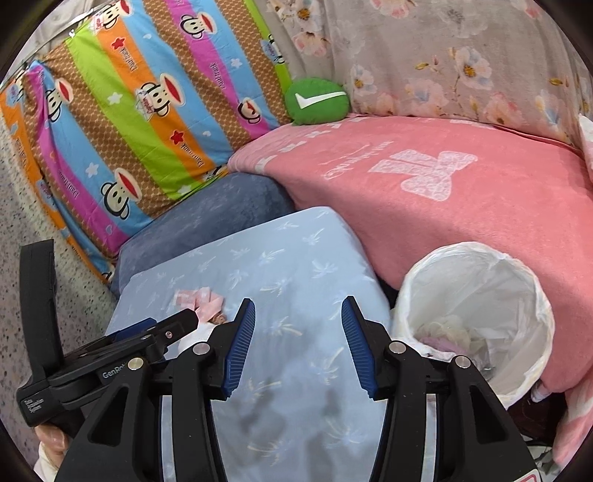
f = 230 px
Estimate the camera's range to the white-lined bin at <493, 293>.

About 28.1 cm.

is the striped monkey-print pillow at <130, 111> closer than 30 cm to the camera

No.

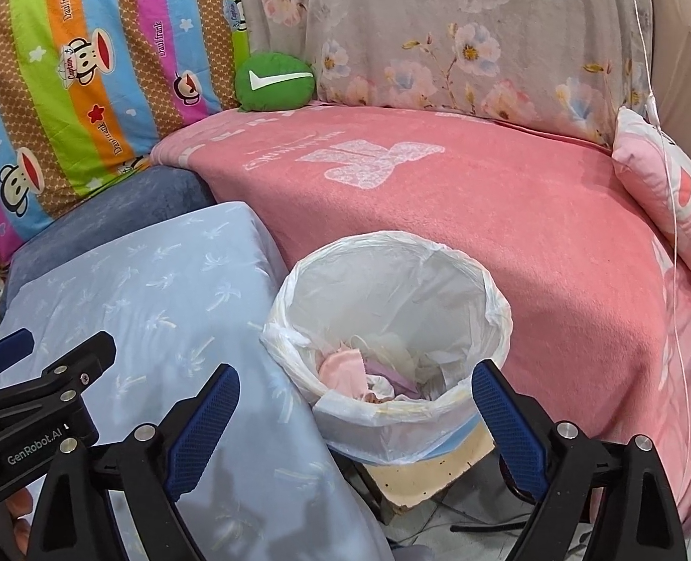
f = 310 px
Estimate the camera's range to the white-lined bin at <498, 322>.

About 27.9 cm.

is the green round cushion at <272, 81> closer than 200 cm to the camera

Yes.

